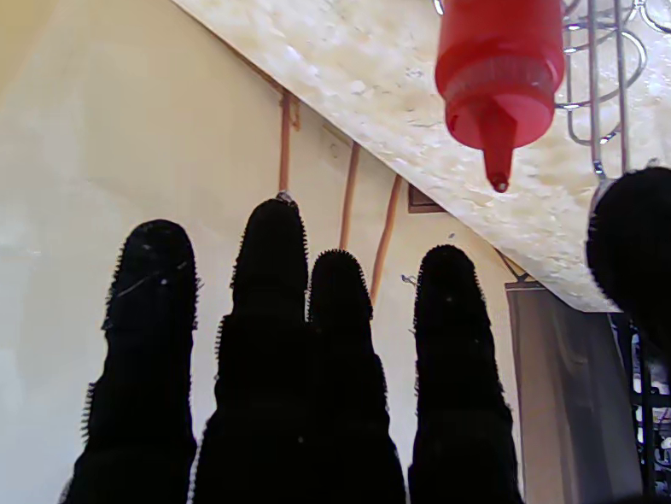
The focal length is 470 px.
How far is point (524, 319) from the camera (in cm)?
69.3
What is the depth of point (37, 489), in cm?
21.4
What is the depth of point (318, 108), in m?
0.43
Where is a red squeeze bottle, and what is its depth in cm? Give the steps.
Location: (500, 38)
Endpoints: (438, 51), (563, 66)
Size in pixels = sqrt((563 - 438)^2 + (66 - 51)^2) = 126 px
Real size ≈ 4.4 cm
Distance = focal length * real size / size in pixels = 470 * 4.4 / 126 = 16.4 cm
